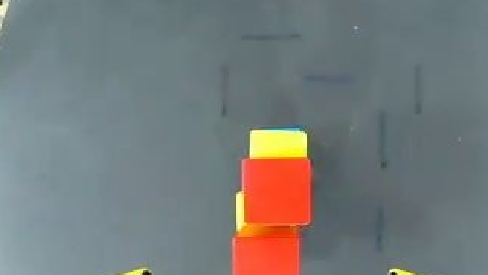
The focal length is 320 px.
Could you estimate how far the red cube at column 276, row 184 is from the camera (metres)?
The camera is 0.143 metres from the red cube at column 276, row 184.

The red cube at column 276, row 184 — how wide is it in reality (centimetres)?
Around 2.9 centimetres, I'd say.

